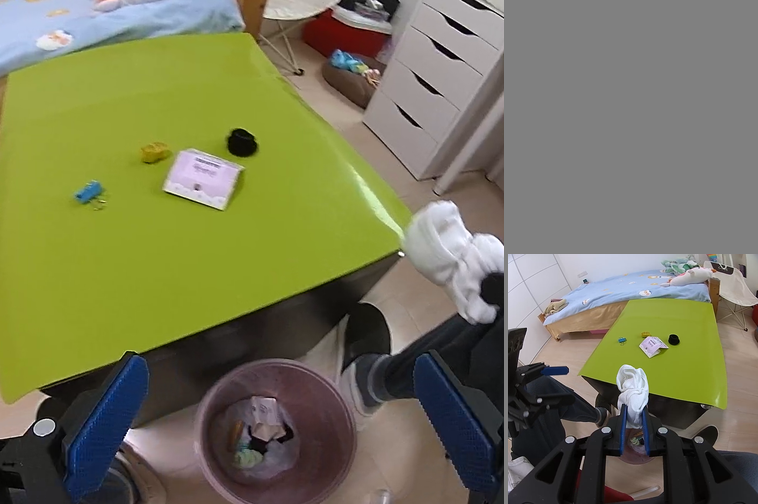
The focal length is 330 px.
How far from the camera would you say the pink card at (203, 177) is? 12.5 inches.
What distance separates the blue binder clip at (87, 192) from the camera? 11.6 inches.
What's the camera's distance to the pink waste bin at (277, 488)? 16.6 inches.
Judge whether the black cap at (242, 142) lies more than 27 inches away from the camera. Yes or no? No.
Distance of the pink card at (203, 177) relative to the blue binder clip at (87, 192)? 4.6 inches.
